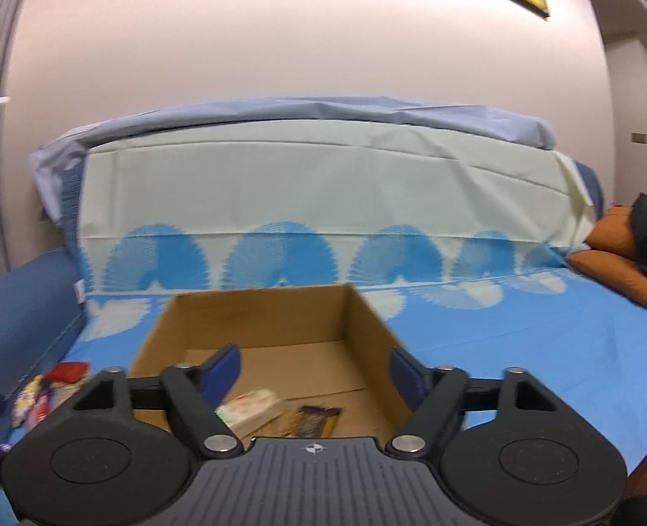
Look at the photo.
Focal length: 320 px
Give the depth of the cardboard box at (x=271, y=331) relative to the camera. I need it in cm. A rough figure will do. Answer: about 50cm
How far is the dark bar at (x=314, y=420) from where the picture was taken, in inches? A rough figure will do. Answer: about 13in
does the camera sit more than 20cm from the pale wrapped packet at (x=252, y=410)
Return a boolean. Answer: true
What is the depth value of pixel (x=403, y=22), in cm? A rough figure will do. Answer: about 83cm
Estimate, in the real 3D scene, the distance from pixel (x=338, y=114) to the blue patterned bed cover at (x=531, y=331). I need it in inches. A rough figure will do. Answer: about 27in
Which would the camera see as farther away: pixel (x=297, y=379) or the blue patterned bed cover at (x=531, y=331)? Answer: the blue patterned bed cover at (x=531, y=331)
